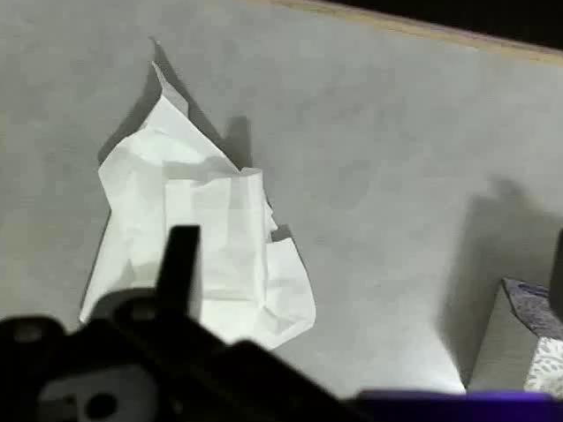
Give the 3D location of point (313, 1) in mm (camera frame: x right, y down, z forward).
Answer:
(27, -182, 554)

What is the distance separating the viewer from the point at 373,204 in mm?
575

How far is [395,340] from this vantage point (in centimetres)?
59.5

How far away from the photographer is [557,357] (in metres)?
0.439

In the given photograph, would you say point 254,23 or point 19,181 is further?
point 19,181

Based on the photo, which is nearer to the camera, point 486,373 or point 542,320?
point 542,320

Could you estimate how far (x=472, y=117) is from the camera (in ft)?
1.794

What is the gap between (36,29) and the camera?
59.8 centimetres

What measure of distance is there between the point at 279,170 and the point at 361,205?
7.9 centimetres

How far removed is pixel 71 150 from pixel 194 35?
0.164 m

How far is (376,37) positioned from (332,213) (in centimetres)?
15.8

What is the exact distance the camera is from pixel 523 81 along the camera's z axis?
21.05 inches

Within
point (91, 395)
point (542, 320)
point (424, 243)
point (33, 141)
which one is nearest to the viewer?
point (91, 395)

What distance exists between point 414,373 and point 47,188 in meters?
0.388

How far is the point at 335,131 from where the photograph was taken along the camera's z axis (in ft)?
1.866

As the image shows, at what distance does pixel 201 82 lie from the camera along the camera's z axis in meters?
0.581

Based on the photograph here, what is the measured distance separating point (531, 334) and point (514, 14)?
3.230ft

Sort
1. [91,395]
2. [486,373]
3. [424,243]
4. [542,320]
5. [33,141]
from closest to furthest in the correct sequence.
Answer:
[91,395], [542,320], [486,373], [424,243], [33,141]

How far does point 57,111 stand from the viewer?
2.003 ft

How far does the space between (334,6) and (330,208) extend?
0.177 m

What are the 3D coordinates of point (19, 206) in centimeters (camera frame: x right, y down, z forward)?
(-26.1, -0.5, 63.7)

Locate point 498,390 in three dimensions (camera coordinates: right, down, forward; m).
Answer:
(0.162, 0.134, 0.496)
